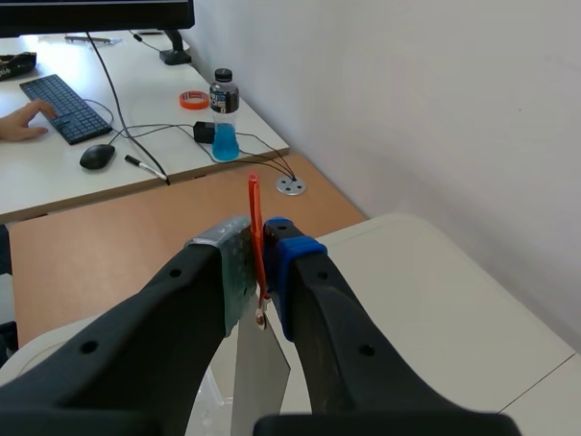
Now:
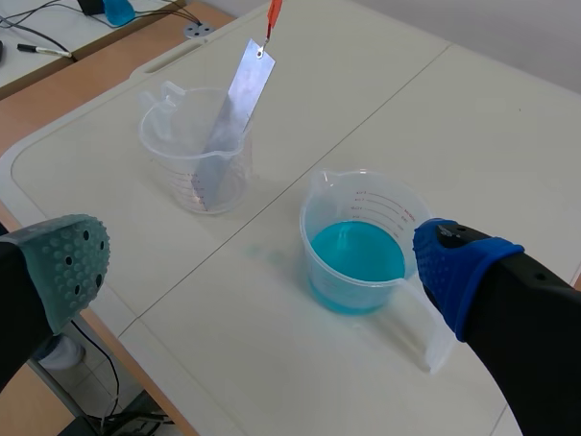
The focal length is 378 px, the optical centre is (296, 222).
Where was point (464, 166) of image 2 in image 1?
out of view
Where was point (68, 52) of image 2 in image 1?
[165, 175]
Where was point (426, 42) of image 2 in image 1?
[540, 340]
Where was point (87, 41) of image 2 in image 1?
[186, 169]
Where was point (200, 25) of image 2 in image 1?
[294, 180]
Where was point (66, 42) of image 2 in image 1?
[166, 165]
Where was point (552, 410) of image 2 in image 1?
on the gripper
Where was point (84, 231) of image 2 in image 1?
on the gripper
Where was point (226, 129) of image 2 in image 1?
out of view
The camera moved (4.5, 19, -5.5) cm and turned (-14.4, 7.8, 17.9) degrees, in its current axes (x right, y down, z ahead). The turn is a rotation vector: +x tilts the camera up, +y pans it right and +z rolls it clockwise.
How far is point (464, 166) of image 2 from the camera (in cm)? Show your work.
Match in image 1: out of view, so can't triangulate
Depth: about 39.2 cm
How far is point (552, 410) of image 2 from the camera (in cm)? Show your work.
Match in image 1: it moves with the camera, so can't triangulate
Depth: about 6.8 cm
